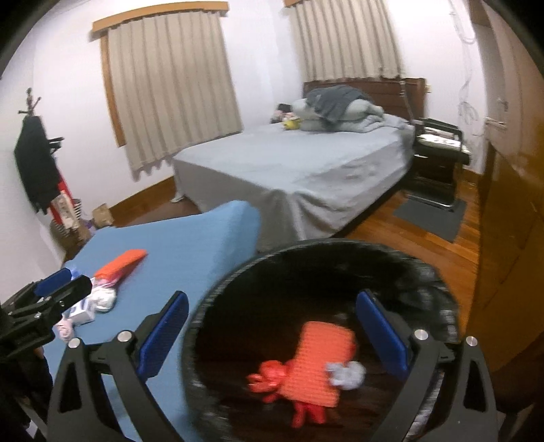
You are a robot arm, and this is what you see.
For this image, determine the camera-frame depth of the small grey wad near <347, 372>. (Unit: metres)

It's 0.252 m away.

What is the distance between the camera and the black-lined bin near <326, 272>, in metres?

0.346 m from the camera.

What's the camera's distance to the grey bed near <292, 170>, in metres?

It's roughly 0.817 m from the lens.

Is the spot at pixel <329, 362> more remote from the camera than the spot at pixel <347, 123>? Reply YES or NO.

NO

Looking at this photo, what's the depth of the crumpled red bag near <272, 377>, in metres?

Around 0.258 m.

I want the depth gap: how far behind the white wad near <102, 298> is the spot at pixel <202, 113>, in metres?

Just about 1.978 m.

